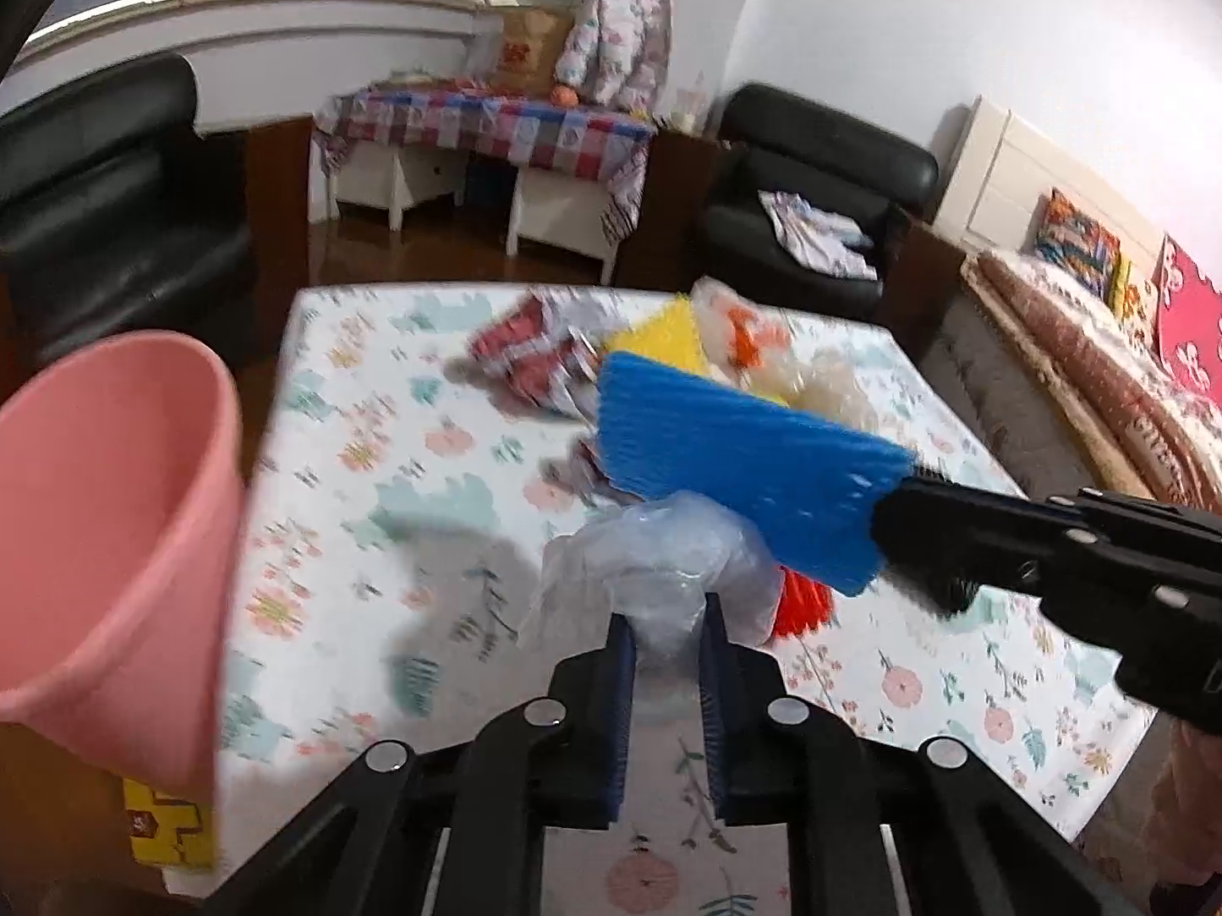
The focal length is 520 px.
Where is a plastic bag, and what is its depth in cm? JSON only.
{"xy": [651, 561], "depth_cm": 11.6}
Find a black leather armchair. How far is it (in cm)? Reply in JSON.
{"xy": [791, 145], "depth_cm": 150.9}
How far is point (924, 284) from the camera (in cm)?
122.1
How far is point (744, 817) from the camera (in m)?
0.065
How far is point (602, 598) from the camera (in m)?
0.115
